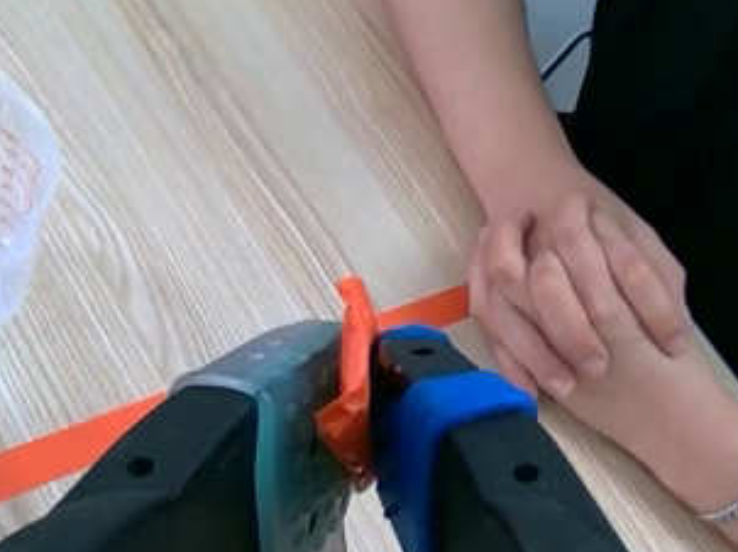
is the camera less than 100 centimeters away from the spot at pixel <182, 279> yes
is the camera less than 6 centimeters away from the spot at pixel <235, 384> no
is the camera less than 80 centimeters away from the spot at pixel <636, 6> yes
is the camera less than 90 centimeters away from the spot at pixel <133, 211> yes
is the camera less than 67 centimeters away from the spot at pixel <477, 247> yes
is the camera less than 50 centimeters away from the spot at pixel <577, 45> no
